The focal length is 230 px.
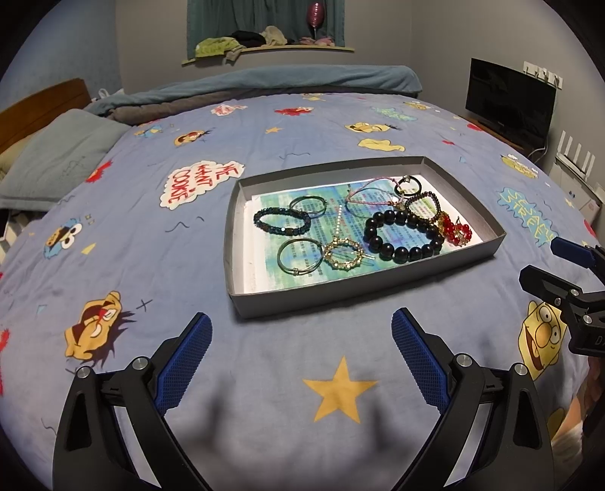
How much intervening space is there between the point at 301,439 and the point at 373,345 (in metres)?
0.089

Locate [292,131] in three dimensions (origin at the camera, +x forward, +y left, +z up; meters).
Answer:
(0.516, 0.024, 0.288)

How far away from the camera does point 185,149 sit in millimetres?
486

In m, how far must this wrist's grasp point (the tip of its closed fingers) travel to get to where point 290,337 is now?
0.055

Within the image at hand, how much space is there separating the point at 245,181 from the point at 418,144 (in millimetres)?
402

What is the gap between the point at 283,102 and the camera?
2.547ft

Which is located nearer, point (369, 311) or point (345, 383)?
point (345, 383)

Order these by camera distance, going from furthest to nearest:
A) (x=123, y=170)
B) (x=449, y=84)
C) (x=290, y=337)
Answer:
(x=449, y=84) → (x=123, y=170) → (x=290, y=337)

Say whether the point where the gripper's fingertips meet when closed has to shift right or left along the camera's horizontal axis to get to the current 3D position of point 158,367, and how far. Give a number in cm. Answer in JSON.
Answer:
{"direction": "left", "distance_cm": 5.2}

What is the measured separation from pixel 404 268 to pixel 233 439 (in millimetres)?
185

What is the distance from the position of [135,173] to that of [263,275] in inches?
17.44

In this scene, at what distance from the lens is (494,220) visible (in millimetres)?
204

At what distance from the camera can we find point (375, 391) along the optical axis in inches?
5.54

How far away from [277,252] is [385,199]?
0.163m

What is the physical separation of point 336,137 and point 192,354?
49.4 centimetres

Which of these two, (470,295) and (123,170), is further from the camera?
(123,170)

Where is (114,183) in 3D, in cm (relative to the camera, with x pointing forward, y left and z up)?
(38.5, 42.9, 15.1)

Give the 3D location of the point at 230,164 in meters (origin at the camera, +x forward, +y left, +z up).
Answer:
(0.397, 0.133, 0.158)

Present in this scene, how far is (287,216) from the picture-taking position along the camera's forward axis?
0.280m

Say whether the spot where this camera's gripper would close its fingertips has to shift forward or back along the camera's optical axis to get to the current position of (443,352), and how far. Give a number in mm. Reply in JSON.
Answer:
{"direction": "back", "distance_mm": 59}

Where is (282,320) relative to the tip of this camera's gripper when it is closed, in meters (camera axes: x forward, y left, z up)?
(0.052, 0.016, -0.023)

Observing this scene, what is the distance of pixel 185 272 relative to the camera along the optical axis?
226 mm

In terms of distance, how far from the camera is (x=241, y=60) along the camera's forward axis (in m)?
1.543

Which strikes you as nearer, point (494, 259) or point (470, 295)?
point (470, 295)

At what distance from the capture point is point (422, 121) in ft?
1.969

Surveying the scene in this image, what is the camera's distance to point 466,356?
66mm

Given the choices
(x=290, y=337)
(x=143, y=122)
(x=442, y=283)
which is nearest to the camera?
(x=290, y=337)
